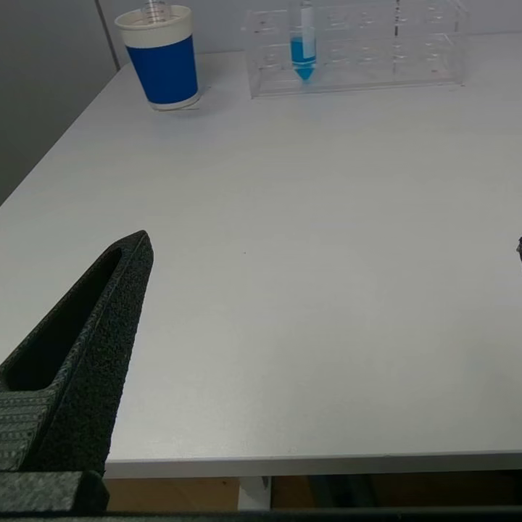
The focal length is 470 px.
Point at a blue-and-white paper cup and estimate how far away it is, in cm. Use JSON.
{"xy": [159, 40], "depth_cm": 46.3}
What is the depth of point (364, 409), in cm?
23.1
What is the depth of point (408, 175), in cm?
38.2
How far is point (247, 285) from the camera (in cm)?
30.2
